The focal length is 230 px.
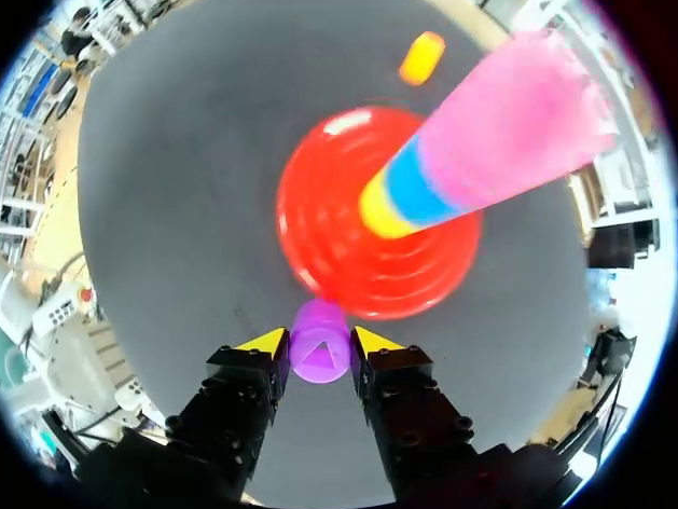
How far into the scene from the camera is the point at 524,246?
194 millimetres

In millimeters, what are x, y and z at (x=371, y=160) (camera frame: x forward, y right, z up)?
(156, 24, 69)

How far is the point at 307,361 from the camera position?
10.7cm

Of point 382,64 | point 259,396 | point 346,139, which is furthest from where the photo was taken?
point 382,64

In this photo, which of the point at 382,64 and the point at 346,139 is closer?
the point at 346,139

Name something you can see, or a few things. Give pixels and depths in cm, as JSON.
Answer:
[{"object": "purple cylinder", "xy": [319, 357], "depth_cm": 10.7}]

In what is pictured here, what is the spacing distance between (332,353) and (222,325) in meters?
0.12

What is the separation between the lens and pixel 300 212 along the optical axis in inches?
6.06

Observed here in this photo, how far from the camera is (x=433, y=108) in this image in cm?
18.2

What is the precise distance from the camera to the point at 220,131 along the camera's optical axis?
167 mm

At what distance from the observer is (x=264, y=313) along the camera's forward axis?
175 mm

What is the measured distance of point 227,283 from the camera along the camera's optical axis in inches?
6.77

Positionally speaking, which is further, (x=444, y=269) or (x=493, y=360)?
(x=493, y=360)

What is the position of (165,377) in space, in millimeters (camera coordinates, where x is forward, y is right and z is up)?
(167, -186, -138)

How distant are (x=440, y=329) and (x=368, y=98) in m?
0.22

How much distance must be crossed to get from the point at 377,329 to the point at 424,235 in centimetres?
8.5

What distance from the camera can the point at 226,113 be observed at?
0.17 m

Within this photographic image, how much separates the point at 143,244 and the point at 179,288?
6.3 cm
